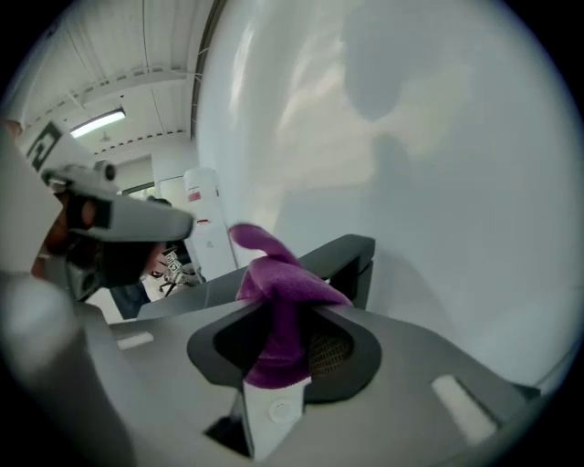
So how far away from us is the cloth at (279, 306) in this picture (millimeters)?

100 millimeters

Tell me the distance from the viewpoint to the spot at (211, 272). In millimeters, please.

1121 millimeters

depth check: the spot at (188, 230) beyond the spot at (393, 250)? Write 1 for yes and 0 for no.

0

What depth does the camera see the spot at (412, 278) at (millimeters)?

150 millimeters

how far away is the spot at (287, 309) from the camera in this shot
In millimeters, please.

100 millimeters

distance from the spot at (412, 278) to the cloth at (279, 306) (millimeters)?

185 millimeters

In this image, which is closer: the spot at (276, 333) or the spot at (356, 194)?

the spot at (276, 333)

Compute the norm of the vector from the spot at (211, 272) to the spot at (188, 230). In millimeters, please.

1252 millimeters

